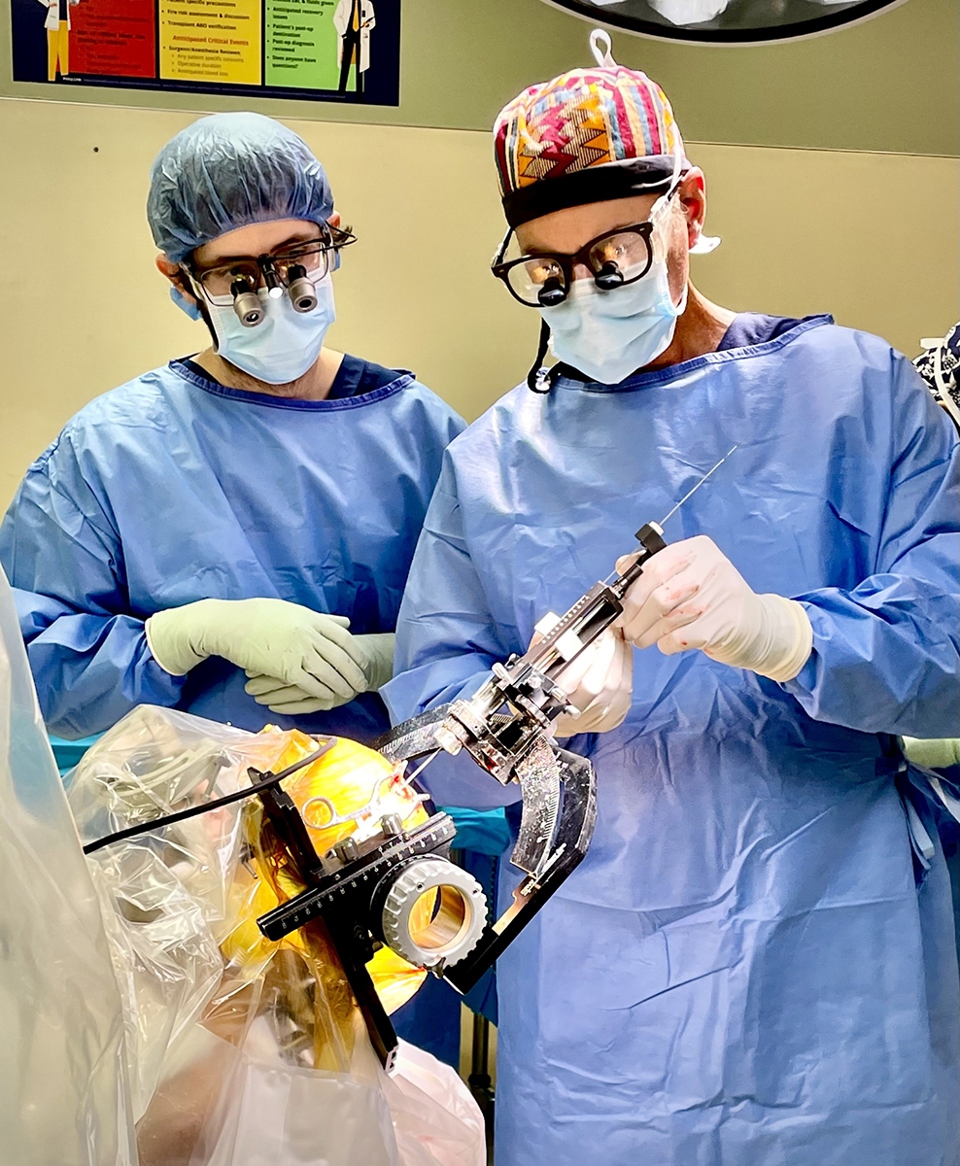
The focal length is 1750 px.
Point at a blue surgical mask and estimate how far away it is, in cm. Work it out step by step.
Position in the image: (615, 325)
Edge pixels: (551, 350), (686, 297)
Apparent size = sqrt((686 - 551)**2 + (350 - 297)**2) = 145 px
Actual size ~ 13.1 cm
Depth = focal length * actual size / apparent size = 1750 * 13.1 / 145 = 158.1 cm
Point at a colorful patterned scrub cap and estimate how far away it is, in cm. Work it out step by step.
Position in the image: (585, 139)
Edge pixels: (500, 176), (668, 104)
Apparent size = sqrt((668 - 500)**2 + (176 - 104)**2) = 183 px
Actual size ~ 16.2 cm
Depth = focal length * actual size / apparent size = 1750 * 16.2 / 183 = 154.9 cm
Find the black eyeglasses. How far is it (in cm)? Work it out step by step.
Position in the image: (272, 267)
Edge pixels: (201, 287), (356, 240)
Apparent size = sqrt((356 - 201)**2 + (287 - 240)**2) = 162 px
Actual size ~ 15.9 cm
Depth = focal length * actual size / apparent size = 1750 * 15.9 / 162 = 171.8 cm
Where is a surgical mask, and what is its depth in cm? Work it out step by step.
Position in the image: (275, 334)
Edge pixels: (217, 351), (335, 319)
Apparent size = sqrt((335 - 217)**2 + (351 - 319)**2) = 122 px
Actual size ~ 12.1 cm
Depth = focal length * actual size / apparent size = 1750 * 12.1 / 122 = 173.6 cm
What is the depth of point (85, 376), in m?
1.871
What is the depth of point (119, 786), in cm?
128.5
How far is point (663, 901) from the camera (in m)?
1.552
